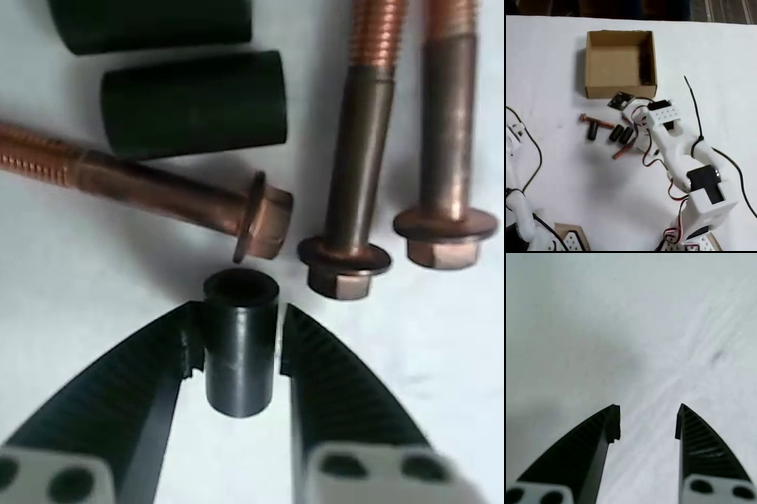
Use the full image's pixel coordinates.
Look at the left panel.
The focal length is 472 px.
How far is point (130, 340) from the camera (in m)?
0.110
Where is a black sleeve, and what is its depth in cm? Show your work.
Pixel: (242, 362)
Edge pixels: (237, 417), (242, 268)
Size in the image = √((242 − 237)² + (417 − 268)²) = 149 px
Physical size ≈ 3.7 cm
Distance from the camera = focal length × physical size ÷ size in the image = 472 × 3.7 ÷ 149 = 11.7 cm
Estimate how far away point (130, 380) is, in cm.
9.8
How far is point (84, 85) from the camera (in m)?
0.101
